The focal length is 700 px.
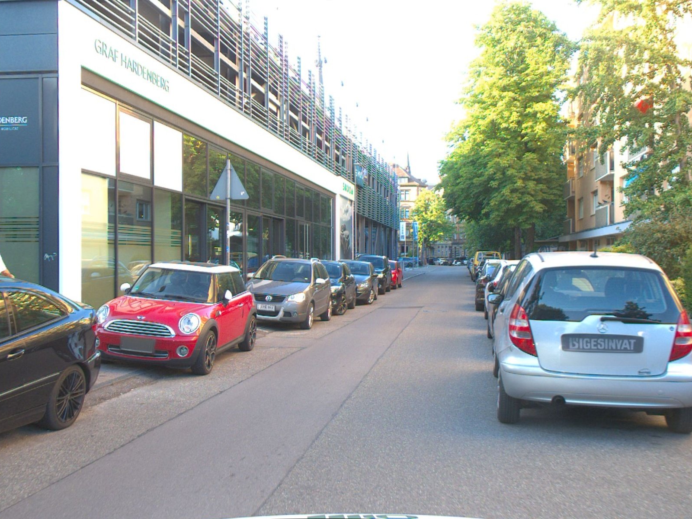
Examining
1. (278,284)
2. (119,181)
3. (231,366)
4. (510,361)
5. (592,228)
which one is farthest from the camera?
(592,228)

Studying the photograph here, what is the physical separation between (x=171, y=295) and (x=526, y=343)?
5.61 metres

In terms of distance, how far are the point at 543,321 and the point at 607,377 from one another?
69 cm

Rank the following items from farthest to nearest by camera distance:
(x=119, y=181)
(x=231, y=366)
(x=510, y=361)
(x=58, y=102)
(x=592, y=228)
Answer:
1. (x=592, y=228)
2. (x=119, y=181)
3. (x=58, y=102)
4. (x=231, y=366)
5. (x=510, y=361)

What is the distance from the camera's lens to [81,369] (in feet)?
22.0

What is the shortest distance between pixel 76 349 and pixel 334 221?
32281 mm

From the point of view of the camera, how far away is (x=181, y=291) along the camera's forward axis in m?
10.4

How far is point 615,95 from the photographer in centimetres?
2424

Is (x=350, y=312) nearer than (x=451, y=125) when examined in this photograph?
Yes

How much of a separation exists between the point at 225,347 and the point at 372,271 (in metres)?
15.7

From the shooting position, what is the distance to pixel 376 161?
2245 inches

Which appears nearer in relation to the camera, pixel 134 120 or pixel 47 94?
pixel 47 94

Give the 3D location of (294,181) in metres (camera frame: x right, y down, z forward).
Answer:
(-2.18, -3.17, 29.53)

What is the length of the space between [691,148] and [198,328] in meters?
18.8

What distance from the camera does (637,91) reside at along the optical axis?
23098 mm

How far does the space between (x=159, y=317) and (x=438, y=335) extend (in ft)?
21.1

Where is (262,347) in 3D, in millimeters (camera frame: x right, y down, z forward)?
(-1511, 1512, 12620)

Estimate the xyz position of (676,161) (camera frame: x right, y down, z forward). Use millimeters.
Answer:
(10334, -2913, 22173)

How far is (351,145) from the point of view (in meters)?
44.7

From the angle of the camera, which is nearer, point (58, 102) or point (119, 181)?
point (58, 102)

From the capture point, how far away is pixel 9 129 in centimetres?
1226

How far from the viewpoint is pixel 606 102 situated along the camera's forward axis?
23123 mm

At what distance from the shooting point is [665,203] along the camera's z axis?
21.7m
